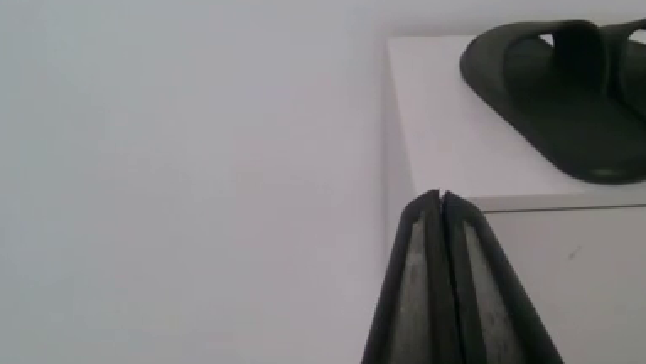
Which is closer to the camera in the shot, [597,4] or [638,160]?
[638,160]

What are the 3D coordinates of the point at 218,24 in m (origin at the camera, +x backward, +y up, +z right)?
(-0.596, 0.161, -0.106)

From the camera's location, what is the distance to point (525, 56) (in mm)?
450

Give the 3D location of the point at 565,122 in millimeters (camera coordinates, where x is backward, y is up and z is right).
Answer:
(-361, 42, 166)

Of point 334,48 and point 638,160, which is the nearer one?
point 638,160

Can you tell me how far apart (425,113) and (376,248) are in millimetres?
340

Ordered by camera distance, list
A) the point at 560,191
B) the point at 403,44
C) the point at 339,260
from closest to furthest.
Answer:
the point at 560,191
the point at 403,44
the point at 339,260

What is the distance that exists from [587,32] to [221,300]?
0.575 metres

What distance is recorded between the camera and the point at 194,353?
2.708 feet

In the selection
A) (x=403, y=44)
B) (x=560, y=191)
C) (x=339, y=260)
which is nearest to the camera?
(x=560, y=191)

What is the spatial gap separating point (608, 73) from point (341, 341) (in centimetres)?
55.7

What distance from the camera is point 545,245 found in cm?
33.1

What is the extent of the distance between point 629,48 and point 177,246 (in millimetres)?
566

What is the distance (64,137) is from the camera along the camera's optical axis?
25.79 inches

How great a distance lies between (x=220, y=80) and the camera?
0.623 metres

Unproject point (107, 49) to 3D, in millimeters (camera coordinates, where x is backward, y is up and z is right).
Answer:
(-609, 135, -221)

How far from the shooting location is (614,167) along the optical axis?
0.314m

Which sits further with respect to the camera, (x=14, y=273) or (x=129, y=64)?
(x=14, y=273)

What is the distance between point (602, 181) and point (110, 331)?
0.711 m

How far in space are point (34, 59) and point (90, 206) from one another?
0.580 ft

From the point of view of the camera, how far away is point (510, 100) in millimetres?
391

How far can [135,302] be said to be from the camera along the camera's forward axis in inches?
30.48

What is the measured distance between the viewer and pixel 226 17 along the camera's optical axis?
59.4 cm
